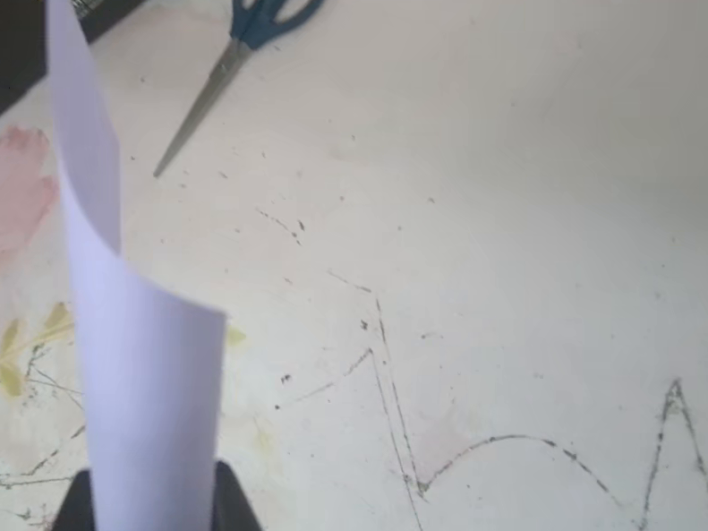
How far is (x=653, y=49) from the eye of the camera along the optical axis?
0.307 metres

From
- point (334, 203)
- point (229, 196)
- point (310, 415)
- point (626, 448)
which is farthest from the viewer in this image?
point (229, 196)

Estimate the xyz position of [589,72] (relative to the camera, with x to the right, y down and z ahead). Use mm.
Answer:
(100, -83, 313)

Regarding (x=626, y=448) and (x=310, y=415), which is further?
(x=310, y=415)

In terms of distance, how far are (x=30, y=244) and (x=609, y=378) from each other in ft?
1.136

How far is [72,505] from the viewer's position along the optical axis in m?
0.081

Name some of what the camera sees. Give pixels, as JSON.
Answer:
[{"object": "paper", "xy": [131, 328]}]

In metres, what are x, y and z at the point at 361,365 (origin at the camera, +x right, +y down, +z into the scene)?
(0.000, 0.042, 0.312)

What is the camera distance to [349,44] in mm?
357

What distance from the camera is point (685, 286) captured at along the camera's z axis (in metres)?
0.284

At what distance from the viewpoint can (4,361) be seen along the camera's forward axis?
0.383m

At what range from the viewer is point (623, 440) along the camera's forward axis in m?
0.278

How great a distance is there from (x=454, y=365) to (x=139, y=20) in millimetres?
313

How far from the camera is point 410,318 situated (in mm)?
311

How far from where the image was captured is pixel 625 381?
283mm

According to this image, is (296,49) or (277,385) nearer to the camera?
(277,385)

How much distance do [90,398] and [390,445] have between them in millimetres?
250

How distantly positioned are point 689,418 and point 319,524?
0.473 feet
